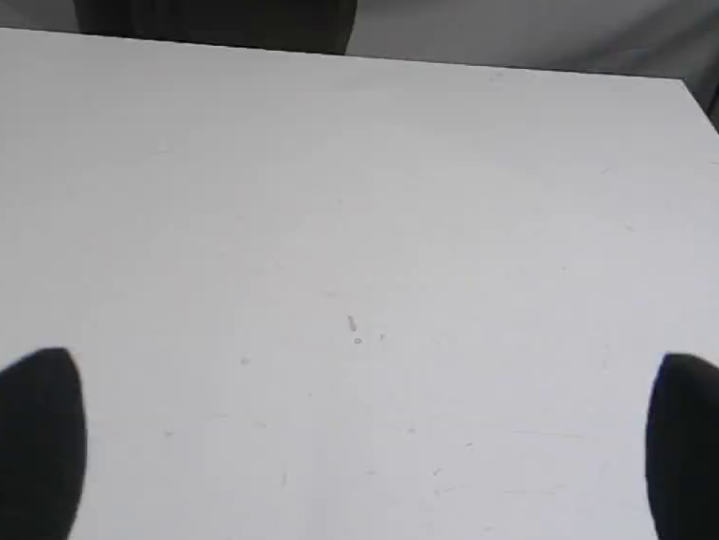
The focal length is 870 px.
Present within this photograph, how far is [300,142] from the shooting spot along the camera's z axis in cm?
56.6

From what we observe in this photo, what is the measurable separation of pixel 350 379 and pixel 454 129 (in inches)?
10.43

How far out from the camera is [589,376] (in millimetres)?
409

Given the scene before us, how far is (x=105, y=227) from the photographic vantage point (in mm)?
468

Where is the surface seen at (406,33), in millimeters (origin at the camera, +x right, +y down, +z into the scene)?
(75, -375, 1360)

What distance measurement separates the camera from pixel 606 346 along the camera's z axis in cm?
42.7

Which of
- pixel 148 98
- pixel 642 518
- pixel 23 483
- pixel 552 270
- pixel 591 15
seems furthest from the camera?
pixel 591 15

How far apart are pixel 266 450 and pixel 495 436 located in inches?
3.80

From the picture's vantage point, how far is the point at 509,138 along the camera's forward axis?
1.962 ft

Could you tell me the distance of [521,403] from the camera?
15.35 inches

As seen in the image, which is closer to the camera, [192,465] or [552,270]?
[192,465]

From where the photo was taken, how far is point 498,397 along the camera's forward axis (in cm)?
39.2

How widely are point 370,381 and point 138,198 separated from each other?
188mm

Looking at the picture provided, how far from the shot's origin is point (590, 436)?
37.9 cm

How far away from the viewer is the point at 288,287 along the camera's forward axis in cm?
44.2

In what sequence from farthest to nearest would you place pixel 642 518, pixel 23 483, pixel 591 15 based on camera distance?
pixel 591 15 > pixel 642 518 > pixel 23 483

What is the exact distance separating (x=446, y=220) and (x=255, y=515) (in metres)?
0.228

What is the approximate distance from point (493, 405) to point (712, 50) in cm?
125.2

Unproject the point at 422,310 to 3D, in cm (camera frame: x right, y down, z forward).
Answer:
(3.1, 2.0, 43.6)

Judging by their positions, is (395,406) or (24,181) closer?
(395,406)

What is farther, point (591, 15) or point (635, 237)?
point (591, 15)

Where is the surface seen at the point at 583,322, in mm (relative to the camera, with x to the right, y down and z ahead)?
(113, 26, 440)

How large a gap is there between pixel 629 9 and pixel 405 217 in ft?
3.359
